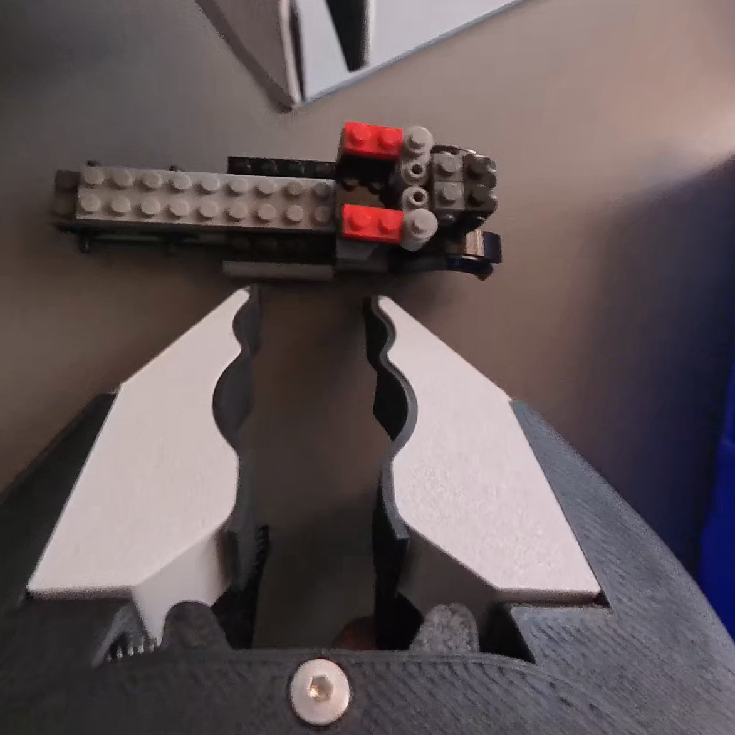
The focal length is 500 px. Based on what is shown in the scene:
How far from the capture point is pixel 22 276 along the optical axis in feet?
0.458

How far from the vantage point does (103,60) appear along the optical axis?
155 mm

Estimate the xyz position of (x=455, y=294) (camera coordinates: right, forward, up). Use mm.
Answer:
(26, 164, 24)

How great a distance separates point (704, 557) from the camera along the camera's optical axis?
0.448 ft

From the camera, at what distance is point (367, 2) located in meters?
0.127

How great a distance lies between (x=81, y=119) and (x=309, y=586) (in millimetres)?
159

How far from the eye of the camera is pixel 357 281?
159 mm

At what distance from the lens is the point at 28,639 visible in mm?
56

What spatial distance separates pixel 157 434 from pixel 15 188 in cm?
11.6

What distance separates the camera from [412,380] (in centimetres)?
10.2

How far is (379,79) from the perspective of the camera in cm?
17.2

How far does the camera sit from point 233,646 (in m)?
0.135

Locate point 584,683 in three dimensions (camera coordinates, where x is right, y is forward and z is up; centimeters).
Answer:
(2.3, 6.0, -3.4)

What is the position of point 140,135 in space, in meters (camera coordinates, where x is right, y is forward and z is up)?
(-0.074, 0.153, 0.076)
